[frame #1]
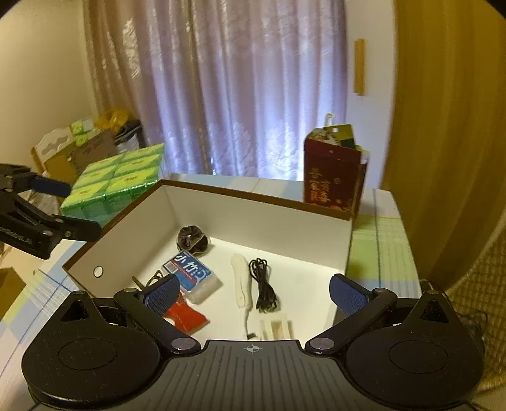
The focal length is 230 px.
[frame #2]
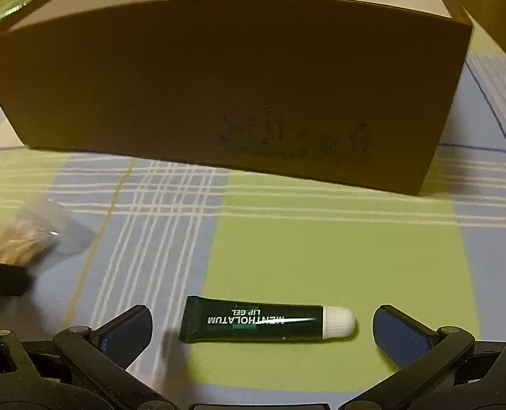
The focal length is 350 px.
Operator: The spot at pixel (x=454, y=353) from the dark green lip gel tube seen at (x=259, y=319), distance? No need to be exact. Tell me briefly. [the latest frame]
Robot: Estimated: 10 cm.
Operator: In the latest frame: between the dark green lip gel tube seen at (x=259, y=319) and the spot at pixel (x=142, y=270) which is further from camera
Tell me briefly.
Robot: I think the spot at pixel (x=142, y=270).
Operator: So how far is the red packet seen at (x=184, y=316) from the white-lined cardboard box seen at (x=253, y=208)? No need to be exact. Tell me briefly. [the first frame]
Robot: It comes to 19 cm.
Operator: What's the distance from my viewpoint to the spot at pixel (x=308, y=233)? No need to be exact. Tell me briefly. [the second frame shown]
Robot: I'd say 20 cm.
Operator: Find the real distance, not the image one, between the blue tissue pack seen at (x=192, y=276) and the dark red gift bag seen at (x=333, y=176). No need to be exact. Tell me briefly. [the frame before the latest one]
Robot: That's roughly 28 cm.
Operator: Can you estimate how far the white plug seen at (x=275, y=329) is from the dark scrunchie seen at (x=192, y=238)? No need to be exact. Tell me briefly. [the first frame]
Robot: Around 21 cm, point to point.
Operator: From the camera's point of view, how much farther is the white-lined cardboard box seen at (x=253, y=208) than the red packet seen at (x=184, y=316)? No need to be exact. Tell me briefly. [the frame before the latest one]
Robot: My estimate is 7 cm.
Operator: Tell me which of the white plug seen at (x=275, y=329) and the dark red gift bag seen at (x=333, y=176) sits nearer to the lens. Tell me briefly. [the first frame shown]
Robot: The white plug is nearer the lens.
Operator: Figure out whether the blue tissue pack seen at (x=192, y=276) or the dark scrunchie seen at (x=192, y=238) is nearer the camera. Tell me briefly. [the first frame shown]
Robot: The blue tissue pack is in front.
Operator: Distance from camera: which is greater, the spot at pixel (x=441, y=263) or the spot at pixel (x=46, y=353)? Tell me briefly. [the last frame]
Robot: The spot at pixel (x=441, y=263) sits farther back.
